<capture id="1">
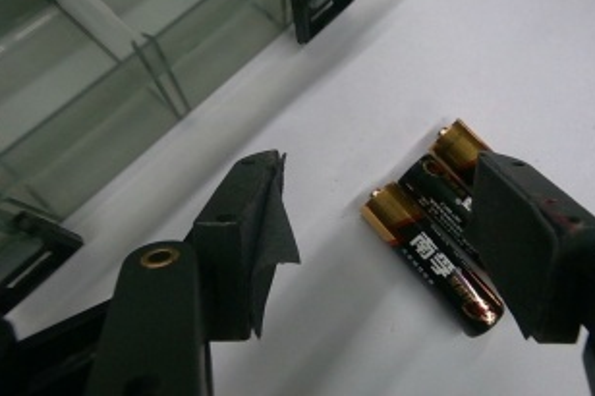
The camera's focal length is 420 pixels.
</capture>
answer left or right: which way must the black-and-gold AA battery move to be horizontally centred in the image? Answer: left
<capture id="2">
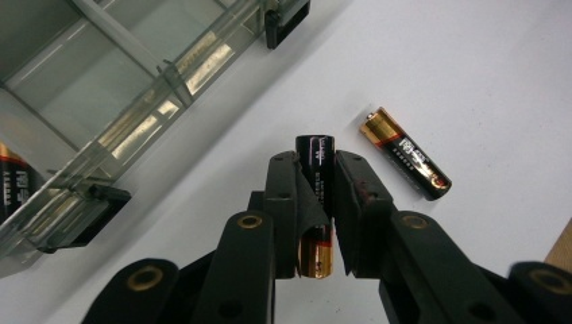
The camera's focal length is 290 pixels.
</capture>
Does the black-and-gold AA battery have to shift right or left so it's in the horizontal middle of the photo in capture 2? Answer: left
